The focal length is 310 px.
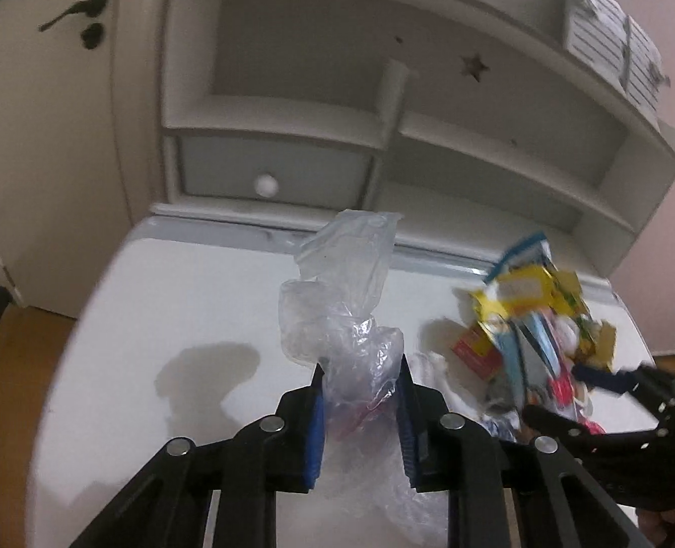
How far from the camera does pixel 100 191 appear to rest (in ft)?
1.614

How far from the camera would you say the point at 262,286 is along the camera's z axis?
10.93 inches

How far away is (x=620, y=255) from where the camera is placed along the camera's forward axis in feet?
1.279

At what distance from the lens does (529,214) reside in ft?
1.678

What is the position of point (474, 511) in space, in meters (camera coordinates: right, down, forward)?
(0.024, 0.042, 0.039)

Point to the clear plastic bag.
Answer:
(344,303)

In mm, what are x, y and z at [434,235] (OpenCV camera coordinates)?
(127, -52, 391)

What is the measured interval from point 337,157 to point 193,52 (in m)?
0.229

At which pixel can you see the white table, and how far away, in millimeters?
[181, 303], 245 millimeters

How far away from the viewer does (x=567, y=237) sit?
0.514 metres

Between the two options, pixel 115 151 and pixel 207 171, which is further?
pixel 115 151

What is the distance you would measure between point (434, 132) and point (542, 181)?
6.01 inches

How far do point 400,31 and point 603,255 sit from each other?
20.93 inches

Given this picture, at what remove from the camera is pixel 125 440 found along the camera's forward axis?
0.502 ft

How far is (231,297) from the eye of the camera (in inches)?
10.29

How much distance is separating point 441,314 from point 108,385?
0.305 meters

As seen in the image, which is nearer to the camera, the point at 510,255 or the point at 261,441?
the point at 261,441

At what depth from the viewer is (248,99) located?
0.363 metres

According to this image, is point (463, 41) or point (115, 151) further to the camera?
point (115, 151)
